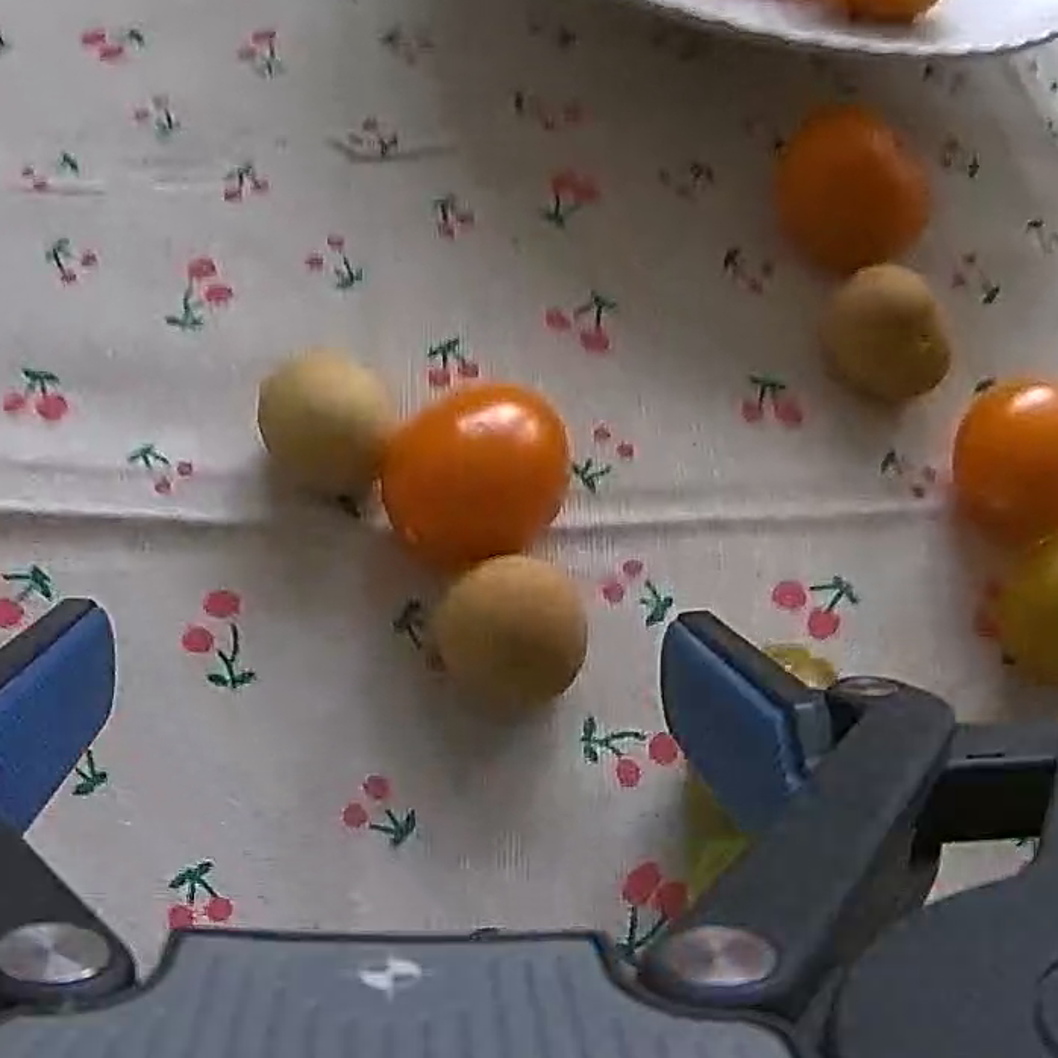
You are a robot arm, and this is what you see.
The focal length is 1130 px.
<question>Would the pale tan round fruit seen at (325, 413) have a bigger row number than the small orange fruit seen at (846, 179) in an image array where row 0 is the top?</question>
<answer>yes</answer>
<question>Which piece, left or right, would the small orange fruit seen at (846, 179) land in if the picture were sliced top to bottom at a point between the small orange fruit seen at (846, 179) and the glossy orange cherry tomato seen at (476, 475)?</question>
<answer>right</answer>
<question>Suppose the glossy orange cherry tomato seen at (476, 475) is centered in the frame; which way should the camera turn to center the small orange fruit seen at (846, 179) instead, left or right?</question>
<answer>right</answer>
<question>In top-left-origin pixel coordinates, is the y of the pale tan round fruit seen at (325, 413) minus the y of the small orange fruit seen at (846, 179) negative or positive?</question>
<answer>positive</answer>
